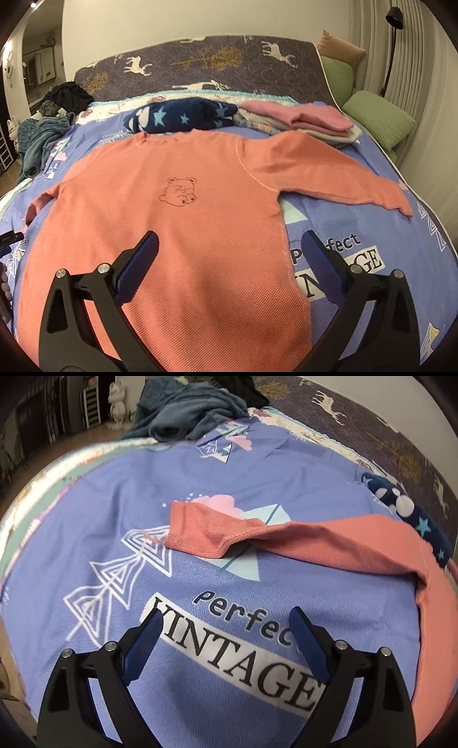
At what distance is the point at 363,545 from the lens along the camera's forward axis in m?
0.126

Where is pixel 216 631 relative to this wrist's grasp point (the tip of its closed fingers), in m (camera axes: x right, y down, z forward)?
(-0.008, 0.020, 0.000)

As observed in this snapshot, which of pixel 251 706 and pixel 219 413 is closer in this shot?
pixel 251 706

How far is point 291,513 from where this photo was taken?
23.9 cm

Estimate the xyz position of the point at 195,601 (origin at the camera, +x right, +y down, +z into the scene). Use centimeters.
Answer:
(-2.8, 3.5, 15.1)

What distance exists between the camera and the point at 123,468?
0.260m

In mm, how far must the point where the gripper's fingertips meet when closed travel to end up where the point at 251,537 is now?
69

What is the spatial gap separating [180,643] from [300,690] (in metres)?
0.100

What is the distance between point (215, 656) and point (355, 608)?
0.119 meters

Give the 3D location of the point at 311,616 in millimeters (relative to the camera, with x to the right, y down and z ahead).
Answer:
(65, 42, 121)

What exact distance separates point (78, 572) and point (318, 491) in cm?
38.5

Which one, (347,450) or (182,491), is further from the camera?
(347,450)

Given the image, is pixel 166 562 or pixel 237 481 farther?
pixel 237 481

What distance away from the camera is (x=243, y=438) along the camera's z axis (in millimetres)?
432

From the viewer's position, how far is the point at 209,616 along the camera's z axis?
0.457ft

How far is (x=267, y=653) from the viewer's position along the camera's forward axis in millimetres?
113

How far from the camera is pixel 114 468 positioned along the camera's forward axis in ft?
0.847

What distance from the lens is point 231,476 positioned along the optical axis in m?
0.325

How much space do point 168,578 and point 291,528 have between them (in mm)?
128

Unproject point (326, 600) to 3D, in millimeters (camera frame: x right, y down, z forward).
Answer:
(81, 31, 126)

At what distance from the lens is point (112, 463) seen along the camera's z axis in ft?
0.881

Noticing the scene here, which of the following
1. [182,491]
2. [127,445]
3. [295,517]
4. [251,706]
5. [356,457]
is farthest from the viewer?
[356,457]

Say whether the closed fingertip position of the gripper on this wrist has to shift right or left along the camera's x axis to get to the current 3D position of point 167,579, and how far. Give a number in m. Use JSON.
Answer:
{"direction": "left", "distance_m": 0.060}

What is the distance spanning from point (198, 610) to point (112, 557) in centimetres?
13.0

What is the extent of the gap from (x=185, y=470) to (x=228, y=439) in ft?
0.729

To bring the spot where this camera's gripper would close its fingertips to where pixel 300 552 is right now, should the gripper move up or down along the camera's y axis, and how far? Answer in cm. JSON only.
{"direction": "up", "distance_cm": 4.4}

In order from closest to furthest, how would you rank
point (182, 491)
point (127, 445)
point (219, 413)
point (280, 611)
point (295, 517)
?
1. point (280, 611)
2. point (295, 517)
3. point (182, 491)
4. point (127, 445)
5. point (219, 413)
